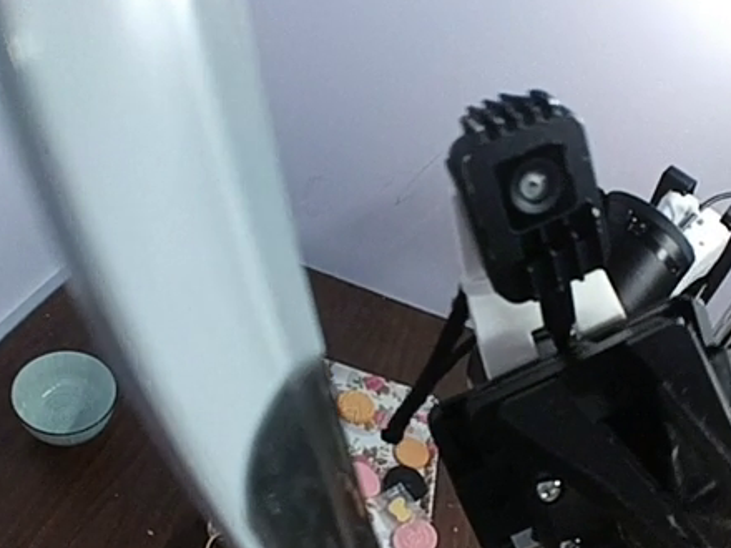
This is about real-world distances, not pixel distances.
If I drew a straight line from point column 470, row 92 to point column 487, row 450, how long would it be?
27 inches
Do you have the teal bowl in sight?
yep
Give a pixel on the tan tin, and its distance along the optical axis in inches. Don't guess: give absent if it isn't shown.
absent
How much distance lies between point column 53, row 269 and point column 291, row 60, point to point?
18 inches
